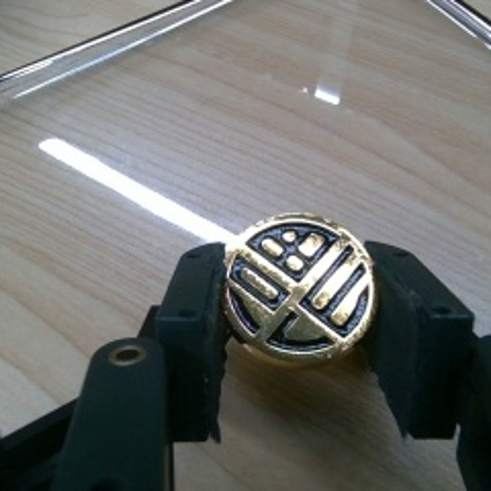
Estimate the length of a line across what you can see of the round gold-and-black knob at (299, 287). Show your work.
Real span ≈ 3.0 cm
Endpoints: (299, 213), (299, 363)
Span in the image = 363 - 213 = 150 px
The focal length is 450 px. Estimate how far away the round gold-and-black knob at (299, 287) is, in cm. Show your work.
Depth = focal length · real span / span in the image = 450 · 3.0 / 150 = 9.0 cm
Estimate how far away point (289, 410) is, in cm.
10.8
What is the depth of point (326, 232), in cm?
9.0
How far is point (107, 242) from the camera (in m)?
0.131
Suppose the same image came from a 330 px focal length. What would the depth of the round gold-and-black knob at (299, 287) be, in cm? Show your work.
Depth = focal length · real span / span in the image = 330 · 3.0 / 150 = 6.6 cm
